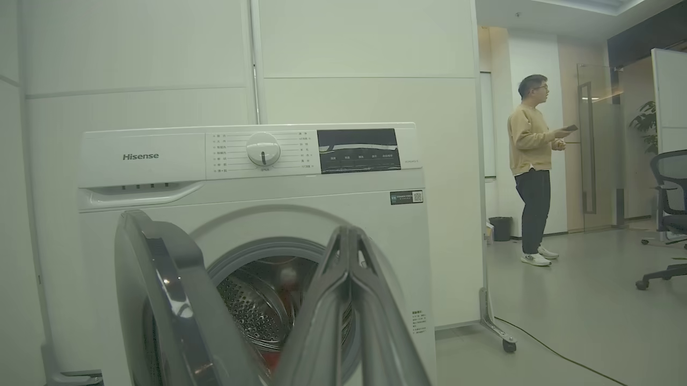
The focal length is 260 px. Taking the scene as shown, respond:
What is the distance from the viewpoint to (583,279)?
1464 mm

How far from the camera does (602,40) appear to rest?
264.7cm

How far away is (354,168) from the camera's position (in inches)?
16.98

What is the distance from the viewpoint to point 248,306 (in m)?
0.446

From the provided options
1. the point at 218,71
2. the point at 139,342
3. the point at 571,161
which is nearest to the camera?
the point at 139,342

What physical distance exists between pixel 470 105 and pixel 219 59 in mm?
864

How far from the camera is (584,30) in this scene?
2520 mm

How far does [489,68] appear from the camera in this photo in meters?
2.554

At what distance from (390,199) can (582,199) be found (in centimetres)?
314.5

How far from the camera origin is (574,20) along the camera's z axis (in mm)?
2377

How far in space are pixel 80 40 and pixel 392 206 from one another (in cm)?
101.0

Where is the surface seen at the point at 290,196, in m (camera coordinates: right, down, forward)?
(-0.084, 0.015, 0.409)

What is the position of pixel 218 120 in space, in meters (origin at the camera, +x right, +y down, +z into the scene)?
(-0.389, -0.206, 0.802)

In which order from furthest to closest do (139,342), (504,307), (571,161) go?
(571,161) → (504,307) → (139,342)

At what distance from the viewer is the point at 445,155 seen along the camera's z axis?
0.945 meters

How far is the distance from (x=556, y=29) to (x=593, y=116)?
3.167ft

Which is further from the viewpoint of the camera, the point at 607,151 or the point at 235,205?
the point at 607,151

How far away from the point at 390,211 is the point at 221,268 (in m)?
0.274

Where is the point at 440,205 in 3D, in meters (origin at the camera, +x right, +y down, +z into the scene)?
(0.358, 0.069, 0.981)

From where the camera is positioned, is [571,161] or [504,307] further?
[571,161]

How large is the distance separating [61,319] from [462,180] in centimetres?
136.2

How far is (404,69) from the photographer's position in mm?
901
